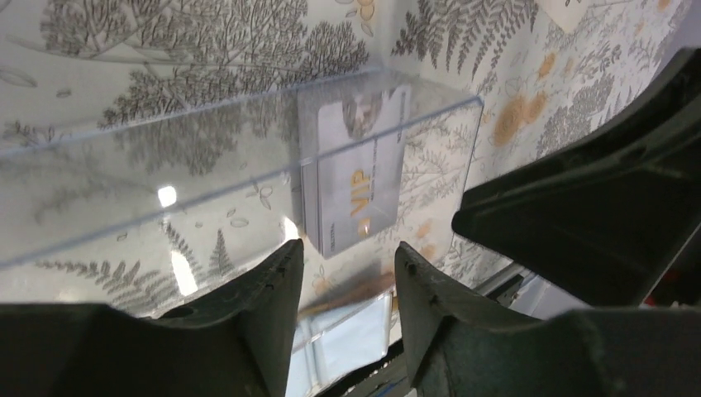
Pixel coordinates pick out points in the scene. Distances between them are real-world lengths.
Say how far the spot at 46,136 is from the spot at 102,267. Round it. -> approximately 6 cm
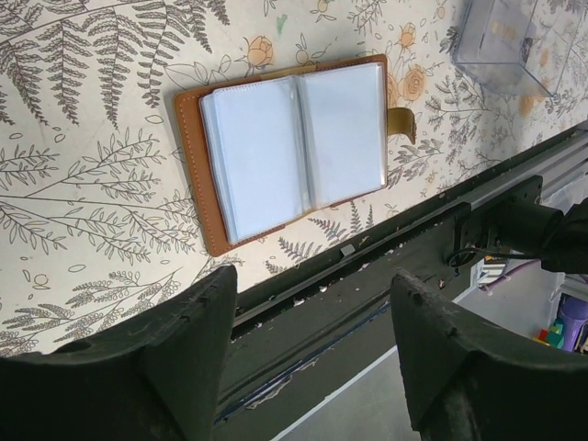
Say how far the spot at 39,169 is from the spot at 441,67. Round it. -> approximately 32 cm
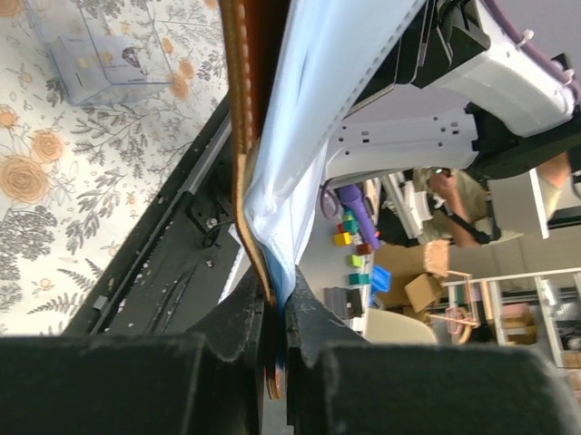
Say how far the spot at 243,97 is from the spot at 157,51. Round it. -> approximately 50 cm
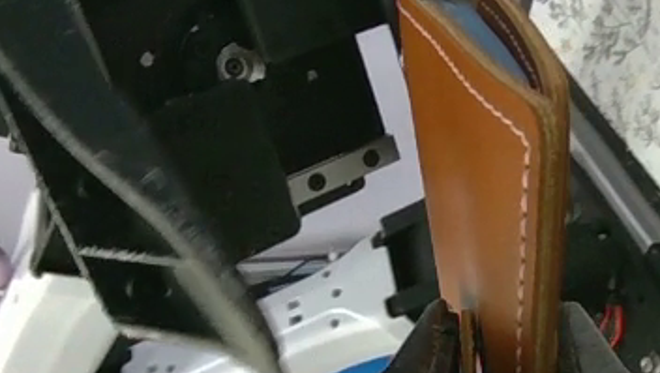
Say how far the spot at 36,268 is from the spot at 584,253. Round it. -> approximately 31 cm
